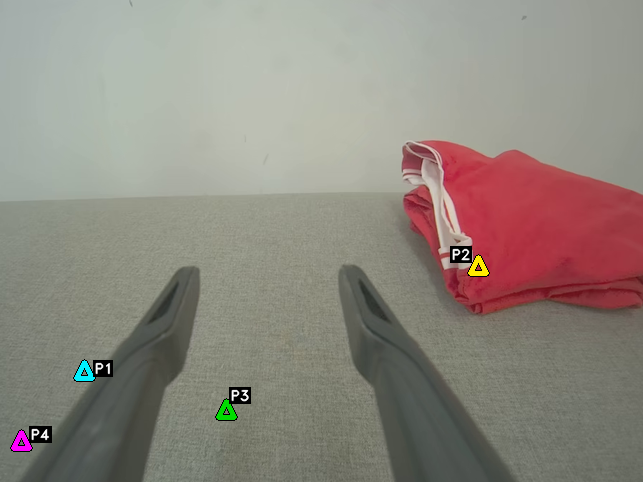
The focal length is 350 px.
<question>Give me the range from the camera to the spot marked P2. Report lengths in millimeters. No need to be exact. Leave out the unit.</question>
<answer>246</answer>
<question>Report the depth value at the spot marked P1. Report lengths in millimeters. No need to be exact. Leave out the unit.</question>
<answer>185</answer>
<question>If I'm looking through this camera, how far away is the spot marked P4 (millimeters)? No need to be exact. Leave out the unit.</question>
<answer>154</answer>
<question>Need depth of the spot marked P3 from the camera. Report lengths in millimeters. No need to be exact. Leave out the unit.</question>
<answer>179</answer>
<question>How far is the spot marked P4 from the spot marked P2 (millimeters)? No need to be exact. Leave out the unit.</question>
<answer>282</answer>
